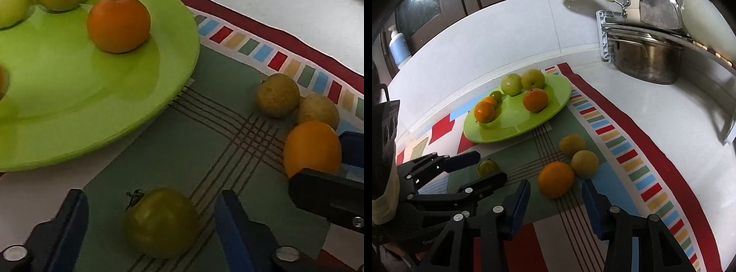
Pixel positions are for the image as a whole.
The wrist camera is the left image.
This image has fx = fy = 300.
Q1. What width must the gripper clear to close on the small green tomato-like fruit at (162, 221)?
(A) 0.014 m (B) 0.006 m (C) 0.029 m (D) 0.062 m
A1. (C) 0.029 m

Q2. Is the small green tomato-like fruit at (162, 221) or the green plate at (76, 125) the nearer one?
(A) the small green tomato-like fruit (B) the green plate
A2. (A) the small green tomato-like fruit

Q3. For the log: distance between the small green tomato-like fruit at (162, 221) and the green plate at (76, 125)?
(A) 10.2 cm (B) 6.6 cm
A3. (B) 6.6 cm

